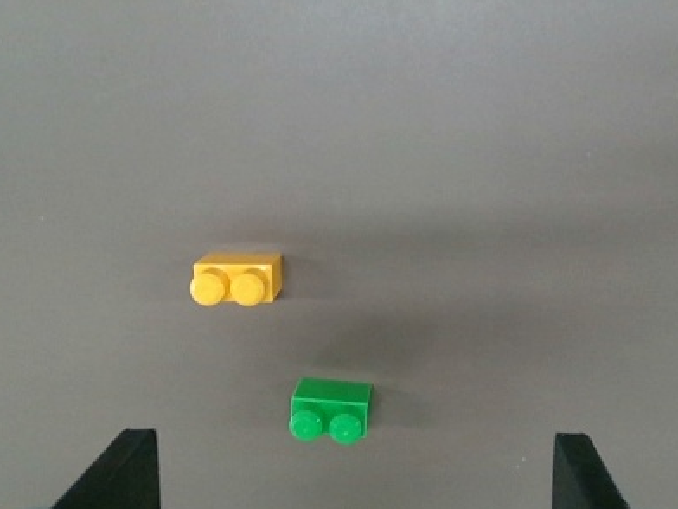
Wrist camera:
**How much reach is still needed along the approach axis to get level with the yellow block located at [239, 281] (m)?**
0.348 m

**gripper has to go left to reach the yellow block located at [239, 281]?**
yes

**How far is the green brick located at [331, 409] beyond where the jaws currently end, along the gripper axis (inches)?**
14.3 in

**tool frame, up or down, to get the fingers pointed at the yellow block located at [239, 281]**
down

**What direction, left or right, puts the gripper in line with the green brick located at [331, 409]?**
left

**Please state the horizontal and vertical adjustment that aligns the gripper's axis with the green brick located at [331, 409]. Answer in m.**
0.047 m left, 0.143 m down

